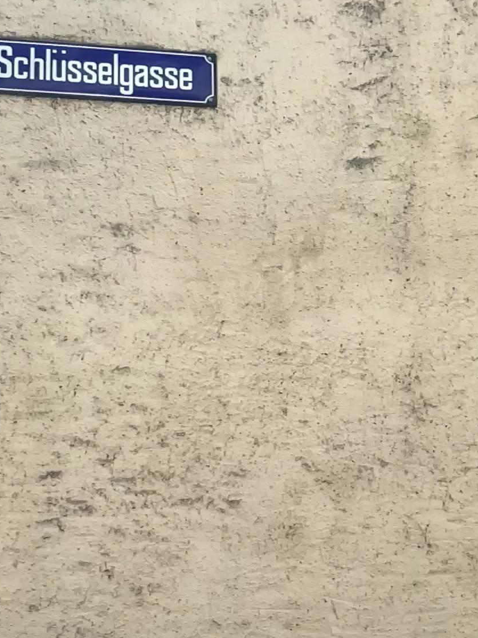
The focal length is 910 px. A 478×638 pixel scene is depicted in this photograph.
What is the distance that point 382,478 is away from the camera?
11.0ft

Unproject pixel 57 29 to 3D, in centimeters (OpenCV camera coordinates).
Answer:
(-67, -107, 345)

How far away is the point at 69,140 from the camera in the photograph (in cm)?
338

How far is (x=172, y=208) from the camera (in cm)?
340

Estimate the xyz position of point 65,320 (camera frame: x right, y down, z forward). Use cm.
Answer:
(-62, 1, 327)

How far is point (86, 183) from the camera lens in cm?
337

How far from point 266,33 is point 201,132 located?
1.60ft

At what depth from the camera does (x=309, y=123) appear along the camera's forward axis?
355cm

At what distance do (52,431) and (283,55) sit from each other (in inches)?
66.3

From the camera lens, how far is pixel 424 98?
3.64 metres

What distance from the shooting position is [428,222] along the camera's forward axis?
3554 millimetres

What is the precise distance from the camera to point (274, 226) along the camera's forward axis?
346 cm

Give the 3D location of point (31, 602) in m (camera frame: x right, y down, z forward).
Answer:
(-0.70, 0.96, 3.09)

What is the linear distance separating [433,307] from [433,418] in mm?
429

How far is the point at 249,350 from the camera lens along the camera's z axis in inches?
132
